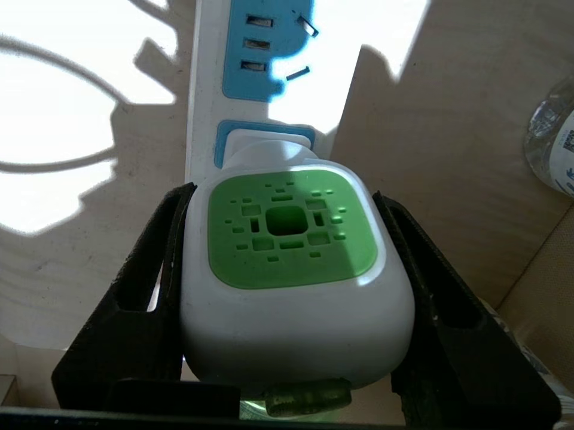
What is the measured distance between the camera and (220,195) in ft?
0.29

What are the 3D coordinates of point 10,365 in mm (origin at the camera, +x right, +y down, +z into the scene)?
(-909, 496, 1186)

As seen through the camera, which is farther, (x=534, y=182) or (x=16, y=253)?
(x=534, y=182)

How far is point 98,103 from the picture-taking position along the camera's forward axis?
0.18 m

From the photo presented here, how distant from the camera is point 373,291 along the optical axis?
7.4 centimetres

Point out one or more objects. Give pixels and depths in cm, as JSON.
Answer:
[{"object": "power strip", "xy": [205, 89], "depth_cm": 13.2}]

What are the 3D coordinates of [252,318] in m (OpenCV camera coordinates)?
(-0.006, 0.019, 0.070)

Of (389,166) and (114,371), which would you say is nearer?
(114,371)

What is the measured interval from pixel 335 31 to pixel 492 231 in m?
0.20

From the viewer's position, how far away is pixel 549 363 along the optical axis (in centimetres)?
28.3

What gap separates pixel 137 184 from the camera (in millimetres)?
209

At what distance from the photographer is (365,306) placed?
0.07 metres

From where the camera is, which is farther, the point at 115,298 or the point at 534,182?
the point at 534,182

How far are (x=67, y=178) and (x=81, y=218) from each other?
0.083ft

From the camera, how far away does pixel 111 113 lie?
0.19m

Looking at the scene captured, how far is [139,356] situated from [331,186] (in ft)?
0.18

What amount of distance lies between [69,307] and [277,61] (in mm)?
208

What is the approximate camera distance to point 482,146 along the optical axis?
24.5 centimetres
